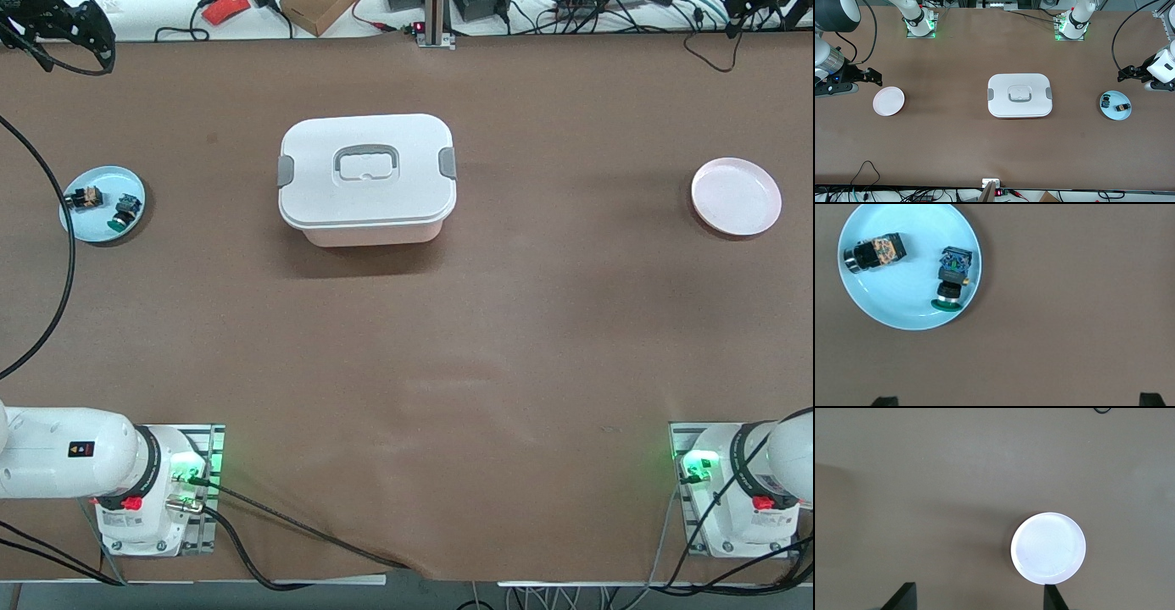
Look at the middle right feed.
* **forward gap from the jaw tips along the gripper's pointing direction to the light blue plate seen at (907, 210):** 0.37 metres
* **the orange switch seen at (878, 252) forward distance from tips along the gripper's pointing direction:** 0.34 metres
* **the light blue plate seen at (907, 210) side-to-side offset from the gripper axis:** 0.17 metres left
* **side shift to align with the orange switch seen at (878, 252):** 0.20 metres left
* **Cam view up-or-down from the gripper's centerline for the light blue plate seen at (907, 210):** up
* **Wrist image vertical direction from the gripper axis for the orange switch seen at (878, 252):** up
